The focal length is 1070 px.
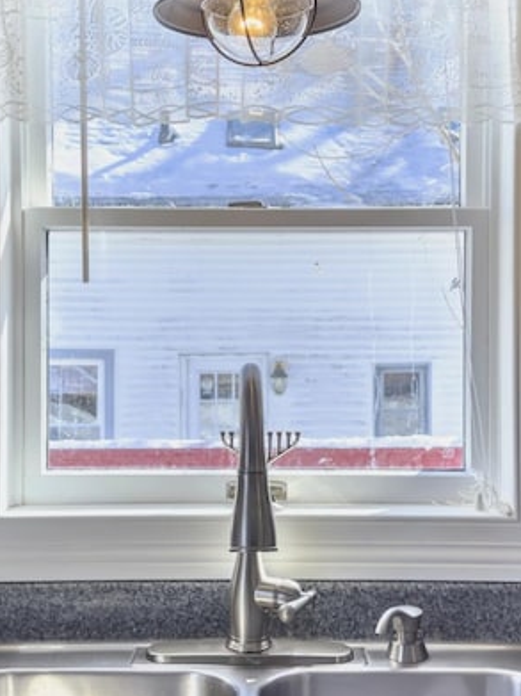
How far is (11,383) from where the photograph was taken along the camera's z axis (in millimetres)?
1733

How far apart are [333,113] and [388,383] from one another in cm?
46

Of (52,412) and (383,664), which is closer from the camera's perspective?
(383,664)

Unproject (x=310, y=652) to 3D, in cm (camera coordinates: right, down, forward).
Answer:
(7, 44, 153)

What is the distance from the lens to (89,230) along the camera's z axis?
5.75ft

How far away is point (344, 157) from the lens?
176cm

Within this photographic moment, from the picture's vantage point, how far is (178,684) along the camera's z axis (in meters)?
1.49

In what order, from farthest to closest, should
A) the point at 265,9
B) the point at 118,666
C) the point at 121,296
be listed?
the point at 121,296, the point at 118,666, the point at 265,9

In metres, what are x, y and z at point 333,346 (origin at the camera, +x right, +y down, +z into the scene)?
(0.12, 0.00, 1.79)

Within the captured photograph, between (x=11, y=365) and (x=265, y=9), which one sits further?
(x=11, y=365)

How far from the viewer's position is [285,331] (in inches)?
70.1

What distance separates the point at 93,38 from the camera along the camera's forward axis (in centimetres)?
164

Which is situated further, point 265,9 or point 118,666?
point 118,666

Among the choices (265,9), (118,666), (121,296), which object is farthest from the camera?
(121,296)

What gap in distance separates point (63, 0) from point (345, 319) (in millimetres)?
689

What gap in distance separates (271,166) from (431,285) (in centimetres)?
33

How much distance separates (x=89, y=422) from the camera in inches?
70.4

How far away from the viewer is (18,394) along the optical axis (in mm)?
1753

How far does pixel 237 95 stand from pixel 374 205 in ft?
0.99

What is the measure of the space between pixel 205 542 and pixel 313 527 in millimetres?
173

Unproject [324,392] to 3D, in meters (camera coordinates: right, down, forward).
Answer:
(0.11, 0.07, 1.79)

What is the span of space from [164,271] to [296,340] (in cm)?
25

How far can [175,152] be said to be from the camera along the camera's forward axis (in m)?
1.77
